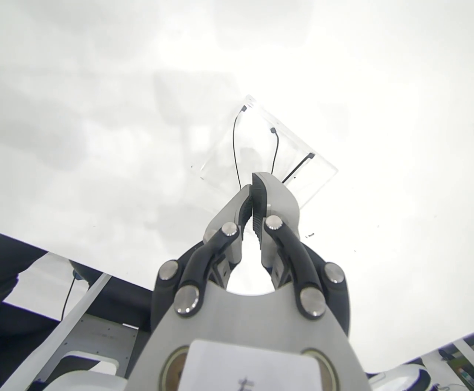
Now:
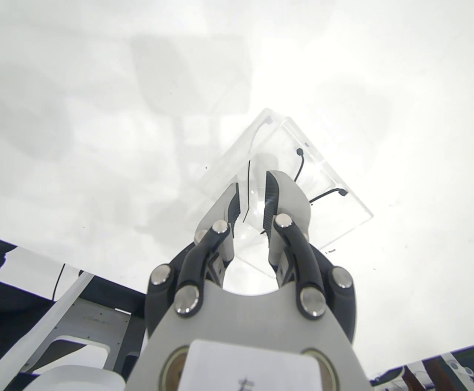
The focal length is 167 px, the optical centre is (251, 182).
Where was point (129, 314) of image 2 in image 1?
[137, 329]
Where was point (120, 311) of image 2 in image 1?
[128, 326]
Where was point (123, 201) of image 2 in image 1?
[128, 199]
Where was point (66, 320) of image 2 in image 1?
[75, 335]
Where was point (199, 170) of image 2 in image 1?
[192, 166]
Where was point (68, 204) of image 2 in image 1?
[82, 205]
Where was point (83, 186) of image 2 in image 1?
[95, 188]
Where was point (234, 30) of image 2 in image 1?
[208, 54]
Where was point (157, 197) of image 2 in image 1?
[157, 193]
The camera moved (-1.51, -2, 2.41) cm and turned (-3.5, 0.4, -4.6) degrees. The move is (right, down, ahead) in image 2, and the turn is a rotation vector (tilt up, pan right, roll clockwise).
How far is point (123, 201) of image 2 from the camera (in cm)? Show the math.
Match in image 1: (128, 199)
Lens distortion: small
Without the rotation = (128, 199) rotated by (3.5, -0.4, 4.6) degrees = (126, 179)
Shift in y = 179 - 201 = -22 px
Pixels from centre = 179 - 182 = -3 px
Depth = (focal length · move down - pixels from centre · move ahead) / shift = (167 · (-2) - (-3) · 2.41) / (-22) = (-334 - (-7.23)) / (-22) = -326.77 / (-22) = 14.9 cm
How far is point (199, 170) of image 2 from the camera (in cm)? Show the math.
Match in image 1: (192, 166)
Lens distortion: small
Without the rotation = (192, 166) rotated by (3.5, -0.4, 4.6) degrees = (192, 151)
Shift in y = 151 - 170 = -19 px
Pixels from centre = 151 - 182 = -31 px
Depth = (focal length · move down - pixels from centre · move ahead) / shift = (167 · (-2) - (-31) · 2.41) / (-19) = (-334 - (-74.71)) / (-19) = -259.29 / (-19) = 13.6 cm
